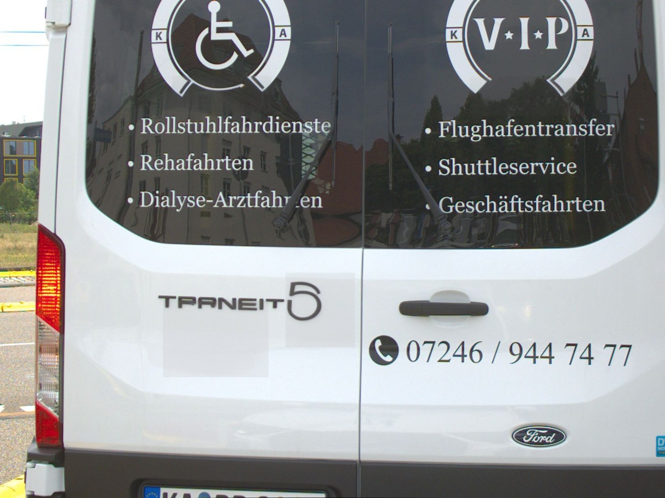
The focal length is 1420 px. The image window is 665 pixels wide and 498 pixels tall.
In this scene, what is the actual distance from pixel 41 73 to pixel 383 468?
4.73 ft

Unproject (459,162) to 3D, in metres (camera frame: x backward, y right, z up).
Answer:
(-3.81, 0.34, 0.23)

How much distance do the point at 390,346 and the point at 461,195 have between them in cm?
44

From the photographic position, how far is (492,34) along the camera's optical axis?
3841 mm

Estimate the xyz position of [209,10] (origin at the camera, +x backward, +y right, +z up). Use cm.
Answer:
(-399, -34, 67)

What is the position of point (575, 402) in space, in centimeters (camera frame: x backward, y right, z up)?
(-378, 64, -40)

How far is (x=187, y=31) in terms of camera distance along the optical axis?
3.92m

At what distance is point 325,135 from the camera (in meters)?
3.84

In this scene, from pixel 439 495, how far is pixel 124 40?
1494 mm

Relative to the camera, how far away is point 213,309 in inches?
153

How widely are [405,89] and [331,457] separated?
38.9 inches

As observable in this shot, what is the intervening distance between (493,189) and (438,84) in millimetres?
317

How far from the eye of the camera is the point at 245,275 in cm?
389

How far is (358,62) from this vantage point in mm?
3846

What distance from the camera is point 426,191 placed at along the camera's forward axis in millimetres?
3822

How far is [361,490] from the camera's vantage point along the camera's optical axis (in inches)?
149

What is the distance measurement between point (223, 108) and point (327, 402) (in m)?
0.84

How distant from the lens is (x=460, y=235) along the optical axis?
380 cm
